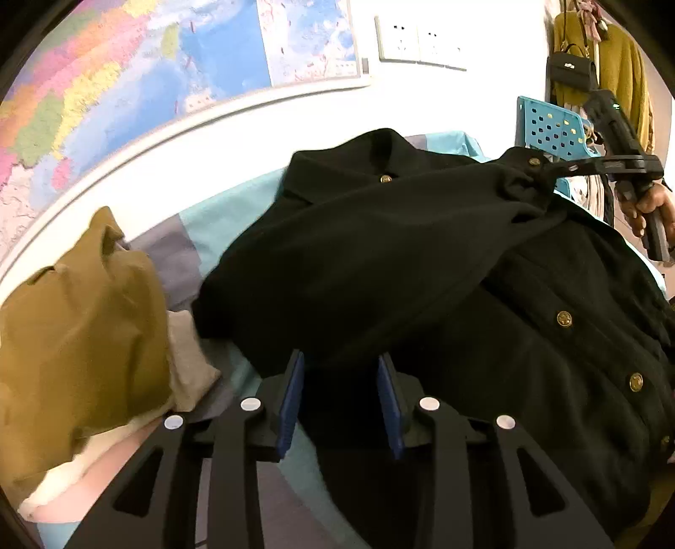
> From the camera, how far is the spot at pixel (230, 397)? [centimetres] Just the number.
15.0
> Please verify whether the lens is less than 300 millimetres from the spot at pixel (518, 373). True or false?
true
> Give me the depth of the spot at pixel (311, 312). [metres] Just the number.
0.146
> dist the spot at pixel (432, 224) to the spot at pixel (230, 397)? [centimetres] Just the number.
18.4
